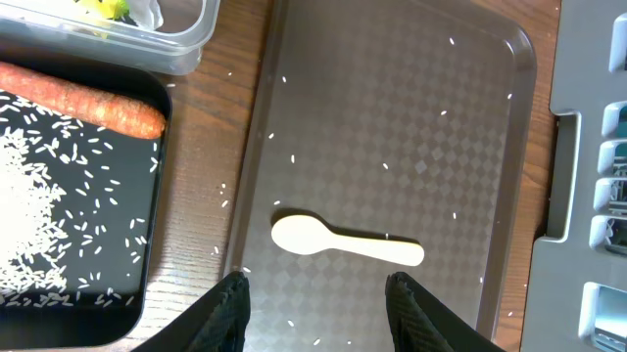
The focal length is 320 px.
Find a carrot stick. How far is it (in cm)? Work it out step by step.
Position in the image: (101, 108)
Endpoints: (75, 118), (85, 86)
Apparent size = √((85 − 75)² + (118 − 86)²) = 34 px
Real size ≈ 2.3 cm
Distance = focal length × real size ÷ apparent size = 320 × 2.3 ÷ 34 = 21.6 cm
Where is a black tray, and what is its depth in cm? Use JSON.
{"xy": [60, 326], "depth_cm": 22.3}
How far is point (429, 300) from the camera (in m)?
0.07
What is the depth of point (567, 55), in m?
0.38
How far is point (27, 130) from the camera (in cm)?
22.3
